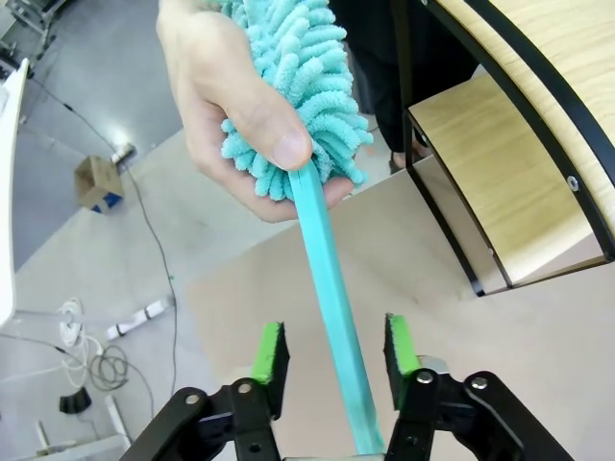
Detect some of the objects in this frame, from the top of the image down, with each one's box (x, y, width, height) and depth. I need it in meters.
wooden shelf: [410, 74, 181, 209], 0.275 m
cardboard box: [74, 156, 49, 57], 1.636 m
white power strip: [59, 298, 24, 50], 1.726 m

